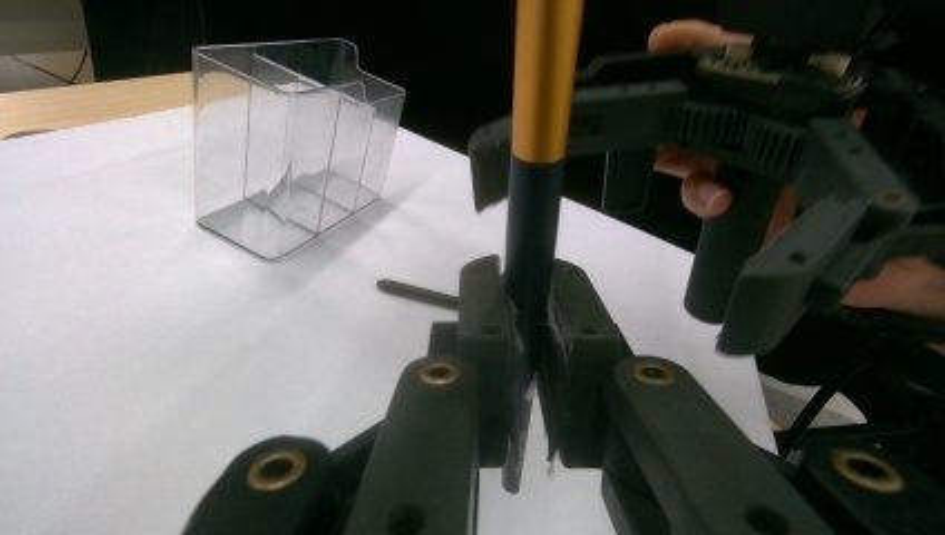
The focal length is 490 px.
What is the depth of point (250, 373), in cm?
21.5
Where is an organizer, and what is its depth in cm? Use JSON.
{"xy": [293, 139], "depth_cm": 24.2}
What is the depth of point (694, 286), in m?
0.216
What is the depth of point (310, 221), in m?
0.296
